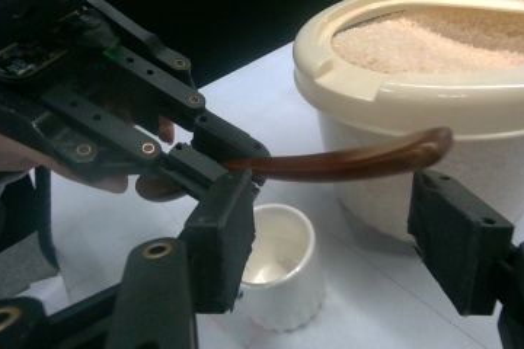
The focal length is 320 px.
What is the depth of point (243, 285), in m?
0.178
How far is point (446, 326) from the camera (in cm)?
20.8
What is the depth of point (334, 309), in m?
0.229
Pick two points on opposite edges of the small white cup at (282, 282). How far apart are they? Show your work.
Real size: about 8.2 cm
Edges: (275, 329), (295, 208)
Apparent size = sqrt((295 - 275)^2 + (329 - 208)^2) = 123 px
